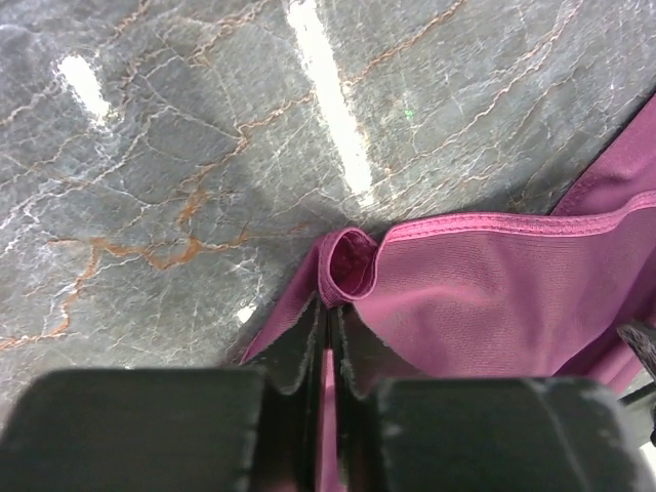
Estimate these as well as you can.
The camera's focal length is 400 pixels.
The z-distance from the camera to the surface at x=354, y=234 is 5.6 in.
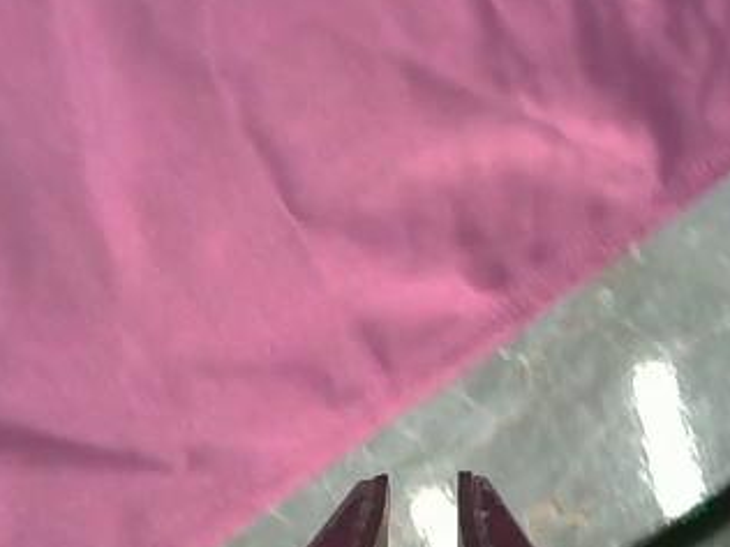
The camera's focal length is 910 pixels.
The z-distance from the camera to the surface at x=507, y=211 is 11.0 in.
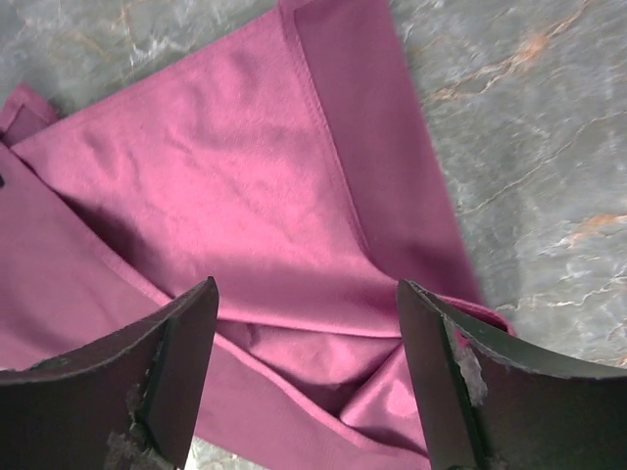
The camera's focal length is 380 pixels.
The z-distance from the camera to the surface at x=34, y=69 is 9.1 in.
